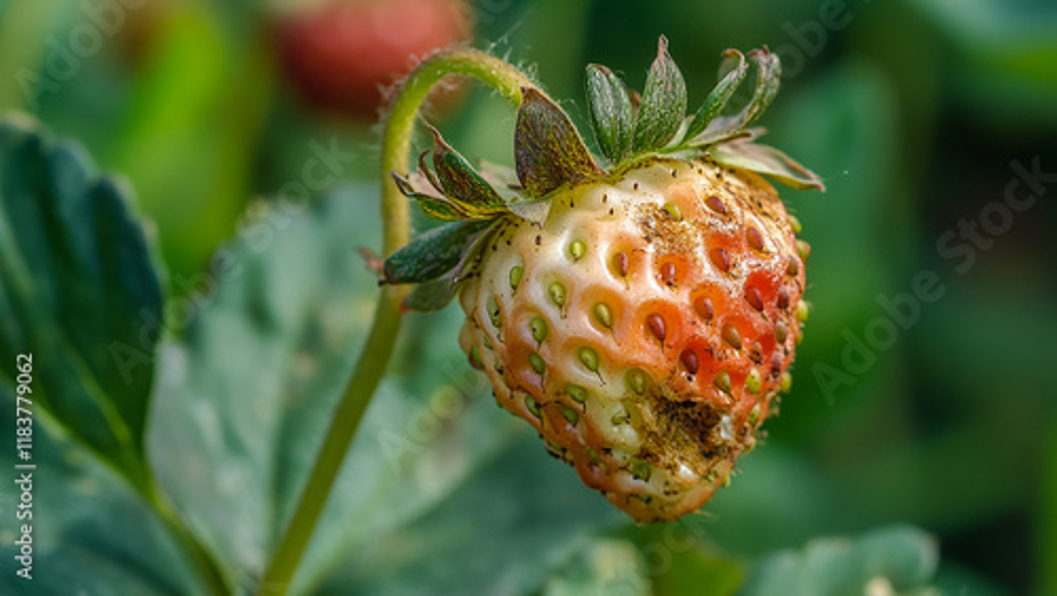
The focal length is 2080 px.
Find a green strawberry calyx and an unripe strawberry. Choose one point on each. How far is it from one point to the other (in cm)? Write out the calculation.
Green strawberry calyx: pixel (576, 163), depth ≈ 13.8 cm
Unripe strawberry: pixel (626, 280), depth ≈ 13.7 cm
Difference in the image plane ≈ 0.8 cm
Depth difference = 13.8 − 13.7 = 0.1 cm
Straight-line distance = √(difference in the image plane² + depth difference²) = √(0.8² + 0.1²) = 0.8 cm
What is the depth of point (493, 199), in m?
0.137
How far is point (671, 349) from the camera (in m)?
0.137
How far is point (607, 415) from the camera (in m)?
0.137
